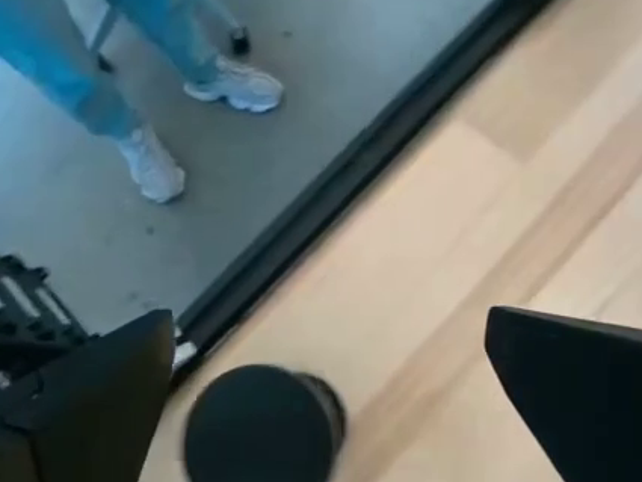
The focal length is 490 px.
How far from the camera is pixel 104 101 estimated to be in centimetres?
101.0

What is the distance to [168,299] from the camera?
3.632ft

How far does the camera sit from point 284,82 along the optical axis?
1257 millimetres

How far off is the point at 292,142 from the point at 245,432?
1.11 meters

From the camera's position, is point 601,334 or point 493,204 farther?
point 493,204

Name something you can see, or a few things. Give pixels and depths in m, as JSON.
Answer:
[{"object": "short black cylinder", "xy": [262, 440], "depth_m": 0.137}, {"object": "pale wooden counter", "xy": [595, 174], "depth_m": 0.261}, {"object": "black frame rail", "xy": [369, 157], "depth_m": 0.269}, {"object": "grey floor", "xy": [6, 236], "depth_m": 1.176}]

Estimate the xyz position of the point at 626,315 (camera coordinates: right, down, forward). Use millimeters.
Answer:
(143, 35, 238)

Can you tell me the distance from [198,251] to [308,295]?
0.93 meters

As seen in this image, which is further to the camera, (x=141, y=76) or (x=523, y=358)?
(x=141, y=76)

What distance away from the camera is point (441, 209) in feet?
0.86

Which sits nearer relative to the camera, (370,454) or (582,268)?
(370,454)

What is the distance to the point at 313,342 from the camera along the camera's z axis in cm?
24.4

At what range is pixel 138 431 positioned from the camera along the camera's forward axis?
0.284 feet

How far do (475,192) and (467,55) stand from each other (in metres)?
0.08

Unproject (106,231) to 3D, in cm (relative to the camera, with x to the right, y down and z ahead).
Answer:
(-52.4, -2.2, 116.5)

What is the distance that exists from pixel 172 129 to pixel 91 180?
24.3 centimetres

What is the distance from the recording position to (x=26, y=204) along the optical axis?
1.20 meters

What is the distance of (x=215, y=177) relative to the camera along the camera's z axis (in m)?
1.19
